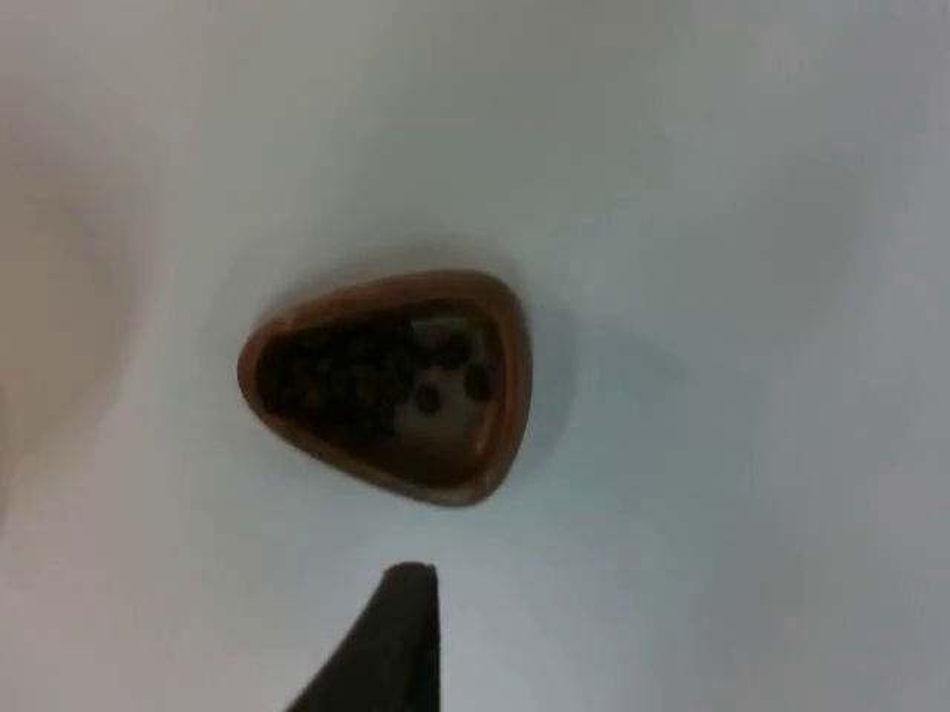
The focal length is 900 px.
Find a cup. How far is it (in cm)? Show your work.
Position in the image: (394, 386)
Edges: (239, 387), (530, 387)
Size in the image = 530 - 239 = 291 px
Actual size ~ 9.6 cm
Depth = focal length * actual size / size in the image = 900 * 9.6 / 291 = 29.7 cm
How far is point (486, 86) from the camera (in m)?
0.305
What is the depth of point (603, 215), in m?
0.309
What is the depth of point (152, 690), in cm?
32.0
